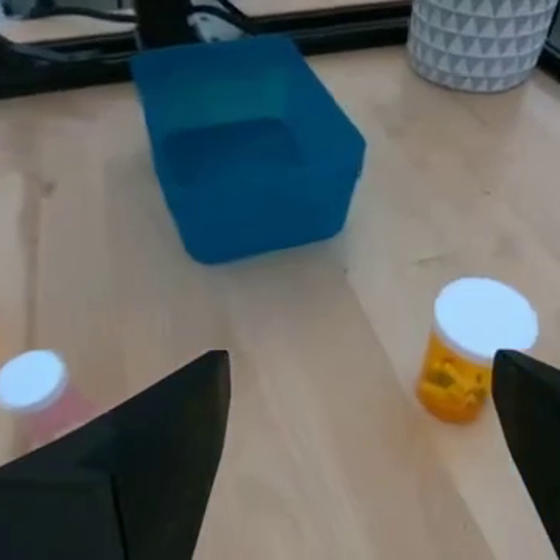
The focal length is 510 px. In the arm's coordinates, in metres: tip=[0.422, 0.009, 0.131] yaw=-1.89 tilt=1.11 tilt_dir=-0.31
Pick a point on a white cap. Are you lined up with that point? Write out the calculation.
White cap: at (484, 313)
Going straight down, the gripper lands at: (341, 554)
Gap right in the image ≈ 0.062 m
Gap up in the image ≈ 0.077 m
Image right, in the arm's axes = (cos(yaw), sin(yaw)) = (cos(-1.89), sin(-1.89)) = (-0.314, -0.949)
Image up, in the arm's axes = (-sin(yaw), cos(yaw)) = (0.949, -0.314)
Move = gap right * image right + gap up * image up = 0.062 * (-0.314, -0.949) + 0.077 * (0.949, -0.314) = (0.054, -0.083) m
Goal = tip + move = (0.422, 0.009) + (0.054, -0.083) = (0.476, -0.074) m
Distance to move = sqrt(0.054^2 + (-0.083)^2) = 0.099 m
Lined up (within 0.02 m)? 0.099 >= 0.02, so no
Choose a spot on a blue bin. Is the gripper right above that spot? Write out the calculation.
Blue bin: at (255, 139)
Going straight down, the gripper lands at: (341, 554)
Gap right in the image ≈ -0.061 m
Gap up in the image ≈ 0.314 m
Image right, in the arm's axes = (cos(yaw), sin(yaw)) = (cos(-1.89), sin(-1.89)) = (-0.314, -0.949)
Image up, in the arm's axes = (-sin(yaw), cos(yaw)) = (0.949, -0.314)
Move = gap right * image right + gap up * image up = -0.061 * (-0.314, -0.949) + 0.314 * (0.949, -0.314) = (0.317, -0.041) m
Goal = tip + move = (0.422, 0.009) + (0.317, -0.041) = (0.739, -0.032) m
Distance to move = sqrt(0.317^2 + (-0.041)^2) = 0.320 m
Lined up (within 0.02 m)? 0.320 >= 0.02, so no
